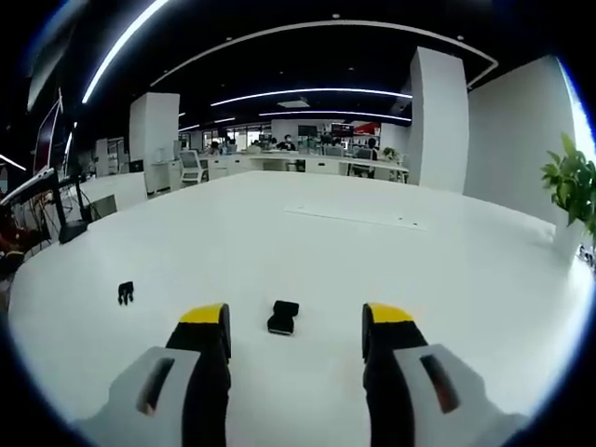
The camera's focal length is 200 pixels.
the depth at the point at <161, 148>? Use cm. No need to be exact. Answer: 333 cm
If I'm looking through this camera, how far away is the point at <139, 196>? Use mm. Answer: 1451 mm
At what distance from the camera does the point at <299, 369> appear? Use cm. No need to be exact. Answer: 10 cm
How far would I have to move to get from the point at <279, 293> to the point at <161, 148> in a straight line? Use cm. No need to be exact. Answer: 466 cm
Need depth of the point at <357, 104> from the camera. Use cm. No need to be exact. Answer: 435 cm
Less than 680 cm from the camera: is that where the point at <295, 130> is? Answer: Yes
